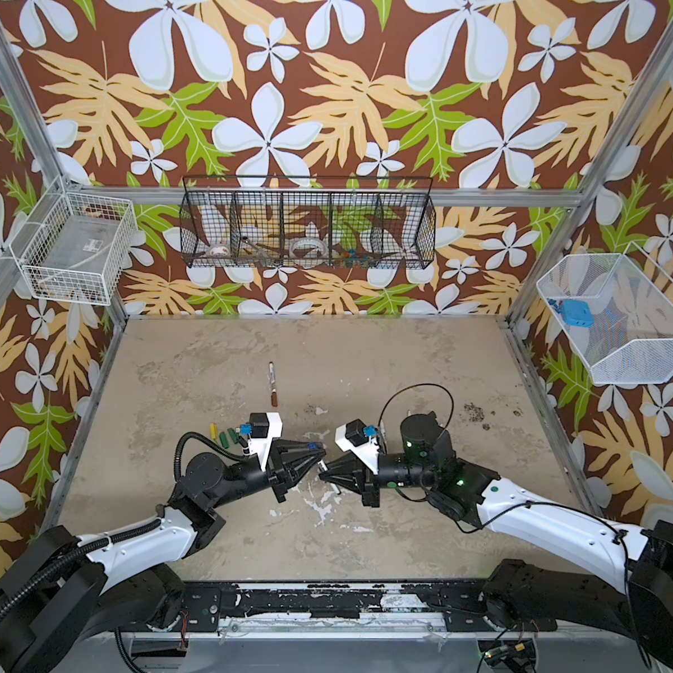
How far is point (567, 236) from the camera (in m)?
1.018
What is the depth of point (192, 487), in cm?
59.2
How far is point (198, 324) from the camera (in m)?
1.239
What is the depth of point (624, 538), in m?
0.455
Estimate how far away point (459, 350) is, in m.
1.159
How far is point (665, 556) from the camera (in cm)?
46.4
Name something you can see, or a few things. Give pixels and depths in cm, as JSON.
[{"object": "black wire basket", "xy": [283, 221], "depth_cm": 98.3}, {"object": "white wire basket", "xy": [76, 249], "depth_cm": 86.9}, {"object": "white mesh basket", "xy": [644, 330], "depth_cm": 78.7}, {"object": "blue object in basket", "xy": [576, 312], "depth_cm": 87.3}, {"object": "black base rail", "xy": [405, 607], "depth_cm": 76.5}]
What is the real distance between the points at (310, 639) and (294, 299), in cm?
84.1
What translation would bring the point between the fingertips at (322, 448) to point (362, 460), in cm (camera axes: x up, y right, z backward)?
-0.9, 6.0, 4.7
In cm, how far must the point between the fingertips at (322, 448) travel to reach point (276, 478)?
10.4
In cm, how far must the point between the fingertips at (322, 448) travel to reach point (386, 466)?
10.9
